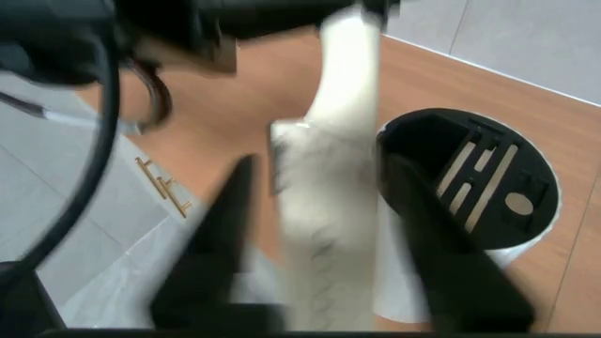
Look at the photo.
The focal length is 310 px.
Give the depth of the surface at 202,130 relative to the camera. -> 562mm.
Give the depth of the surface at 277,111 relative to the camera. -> 575mm.
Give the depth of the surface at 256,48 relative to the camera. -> 735mm.
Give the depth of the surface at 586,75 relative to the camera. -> 508mm.
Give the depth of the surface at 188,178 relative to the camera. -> 487mm.
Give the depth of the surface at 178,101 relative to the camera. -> 622mm.
